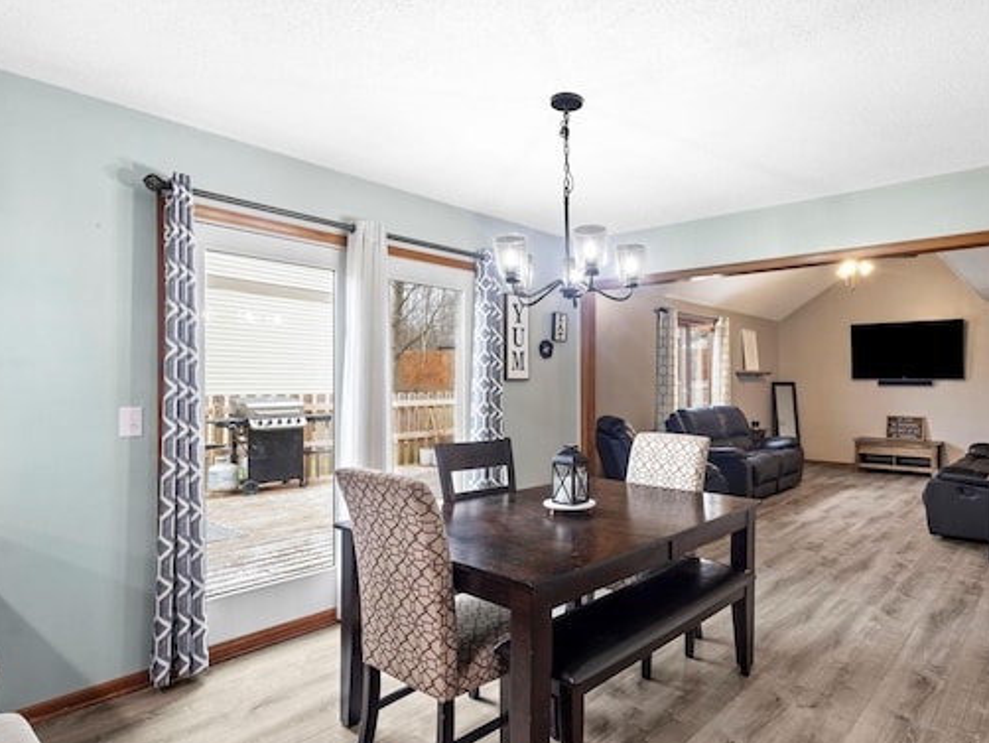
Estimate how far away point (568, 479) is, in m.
2.64
